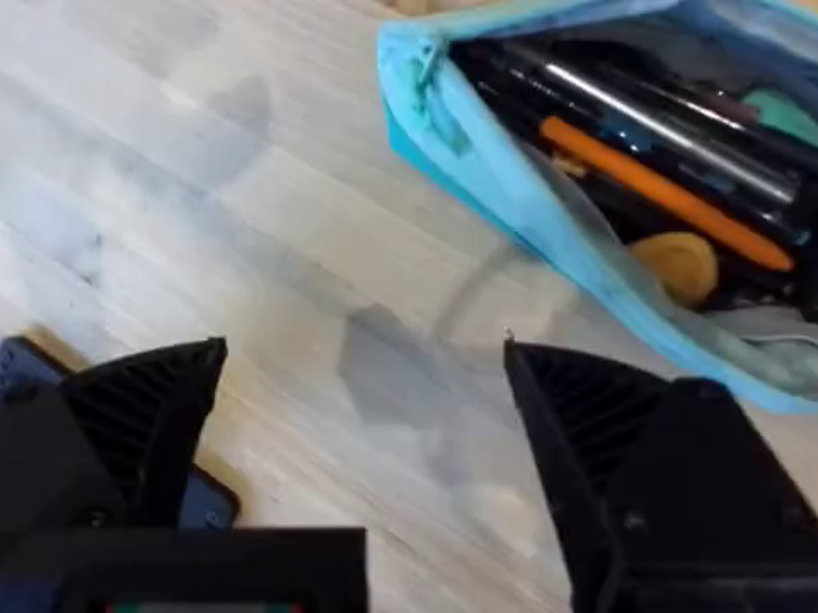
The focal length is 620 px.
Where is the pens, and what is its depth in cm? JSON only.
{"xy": [667, 196], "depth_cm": 25.3}
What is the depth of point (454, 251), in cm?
32.5
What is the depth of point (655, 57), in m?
0.253
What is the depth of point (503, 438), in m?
0.326
